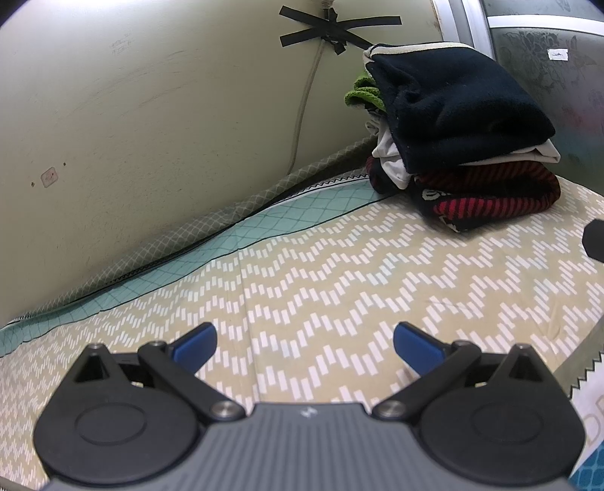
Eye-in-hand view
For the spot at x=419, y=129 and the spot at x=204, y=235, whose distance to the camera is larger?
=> The spot at x=204, y=235
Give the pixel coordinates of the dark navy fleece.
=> x=457, y=110
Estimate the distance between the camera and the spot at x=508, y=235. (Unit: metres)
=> 0.207 meters
